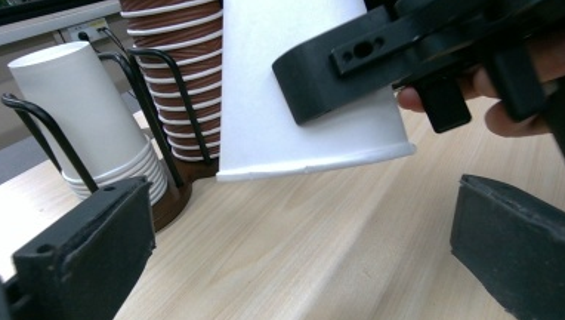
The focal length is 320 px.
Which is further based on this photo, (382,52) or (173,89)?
(173,89)

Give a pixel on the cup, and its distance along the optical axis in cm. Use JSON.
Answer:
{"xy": [269, 117], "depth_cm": 11.3}

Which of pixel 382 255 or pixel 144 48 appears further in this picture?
pixel 144 48

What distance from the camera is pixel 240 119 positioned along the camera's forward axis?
0.382 ft

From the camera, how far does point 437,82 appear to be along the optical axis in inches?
6.19

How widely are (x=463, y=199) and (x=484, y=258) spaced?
0.049 ft

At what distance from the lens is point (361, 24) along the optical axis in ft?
0.32

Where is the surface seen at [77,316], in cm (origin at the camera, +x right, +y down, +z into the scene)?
(-3.9, 3.0, 6.0)

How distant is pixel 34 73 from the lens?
205mm

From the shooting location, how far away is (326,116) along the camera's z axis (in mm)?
110

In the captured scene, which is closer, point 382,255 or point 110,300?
point 110,300

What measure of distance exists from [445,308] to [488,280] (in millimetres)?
127

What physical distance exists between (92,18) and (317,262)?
62.78 inches

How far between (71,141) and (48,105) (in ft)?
0.09

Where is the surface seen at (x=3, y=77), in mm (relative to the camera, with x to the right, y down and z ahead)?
(-1095, -322, 1231)

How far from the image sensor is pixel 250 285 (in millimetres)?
214

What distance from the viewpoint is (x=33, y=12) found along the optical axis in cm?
86.0

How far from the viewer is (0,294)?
51 millimetres
